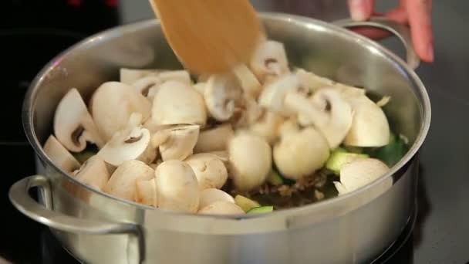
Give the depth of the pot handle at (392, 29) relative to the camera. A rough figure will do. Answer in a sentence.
Seen from the camera, the pot handle at (392, 29) lies at a depth of 727 mm.

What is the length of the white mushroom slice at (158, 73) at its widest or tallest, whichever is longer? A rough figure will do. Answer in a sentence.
The longest measurement of the white mushroom slice at (158, 73) is around 45 mm.

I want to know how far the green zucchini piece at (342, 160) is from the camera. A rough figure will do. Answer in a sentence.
The scene depth at the green zucchini piece at (342, 160) is 685 mm.

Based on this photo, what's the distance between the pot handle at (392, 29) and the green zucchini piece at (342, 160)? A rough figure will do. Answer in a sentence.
Going straight from the pot handle at (392, 29) to the green zucchini piece at (342, 160) covers 99 mm.

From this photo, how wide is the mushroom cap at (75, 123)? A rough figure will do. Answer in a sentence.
The real width of the mushroom cap at (75, 123) is roughly 25 mm.

